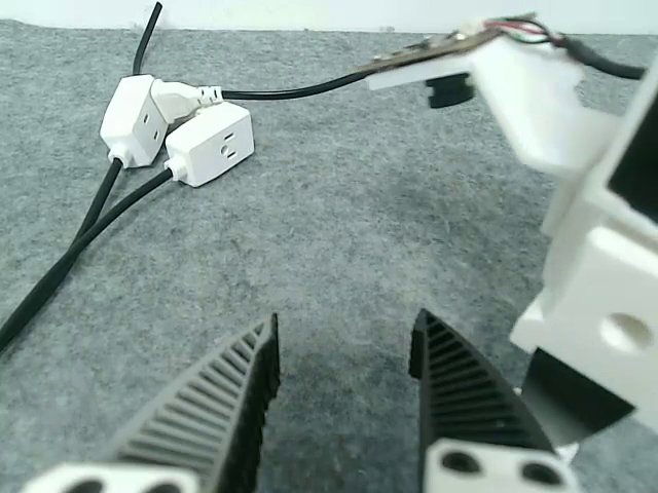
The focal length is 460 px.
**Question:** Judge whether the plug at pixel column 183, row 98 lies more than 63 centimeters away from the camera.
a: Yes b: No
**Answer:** b: No

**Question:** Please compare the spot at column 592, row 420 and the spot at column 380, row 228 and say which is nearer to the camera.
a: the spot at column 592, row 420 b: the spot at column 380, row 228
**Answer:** a: the spot at column 592, row 420

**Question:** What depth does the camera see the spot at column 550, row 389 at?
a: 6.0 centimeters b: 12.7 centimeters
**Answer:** b: 12.7 centimeters

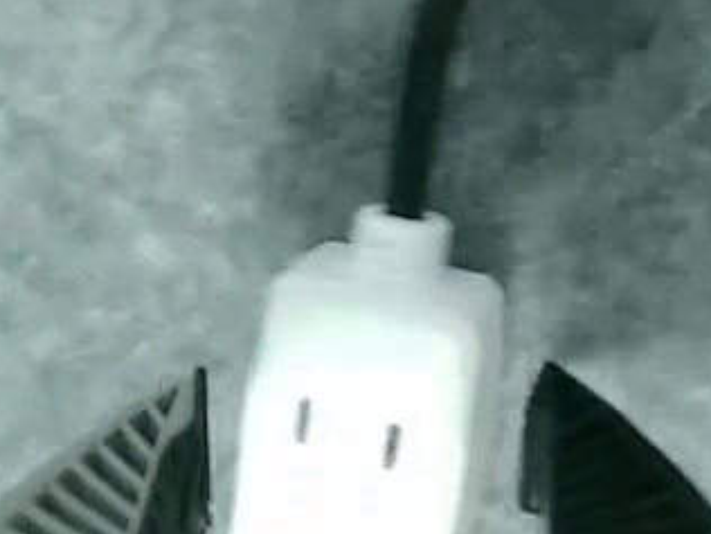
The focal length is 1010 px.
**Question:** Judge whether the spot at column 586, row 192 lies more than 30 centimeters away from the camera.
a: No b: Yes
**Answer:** a: No

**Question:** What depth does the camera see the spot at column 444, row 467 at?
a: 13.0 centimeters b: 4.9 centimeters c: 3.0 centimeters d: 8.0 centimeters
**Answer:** a: 13.0 centimeters

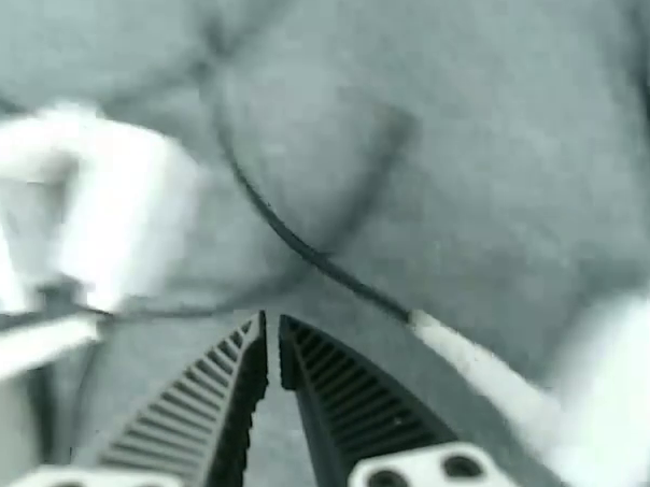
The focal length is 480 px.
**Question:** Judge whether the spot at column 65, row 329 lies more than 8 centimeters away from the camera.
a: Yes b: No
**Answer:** a: Yes

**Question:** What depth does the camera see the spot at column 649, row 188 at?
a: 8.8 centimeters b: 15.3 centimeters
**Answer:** b: 15.3 centimeters

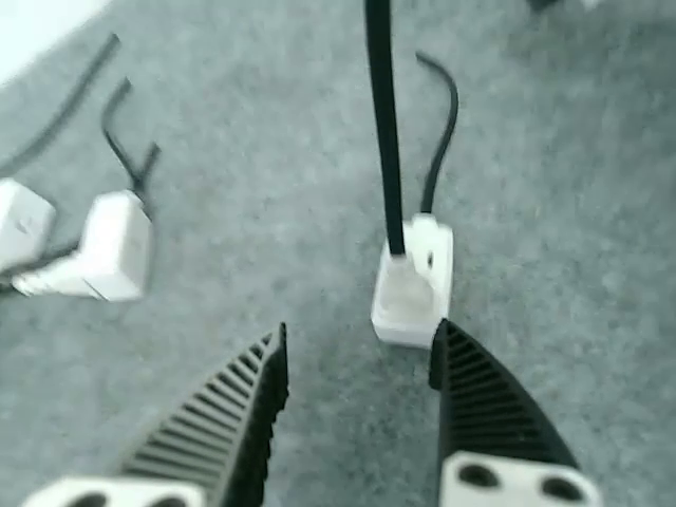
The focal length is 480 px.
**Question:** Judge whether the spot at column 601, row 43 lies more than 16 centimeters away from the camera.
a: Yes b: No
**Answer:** a: Yes

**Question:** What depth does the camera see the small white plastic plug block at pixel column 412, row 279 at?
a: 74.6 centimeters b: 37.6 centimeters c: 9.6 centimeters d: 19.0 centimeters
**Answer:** d: 19.0 centimeters

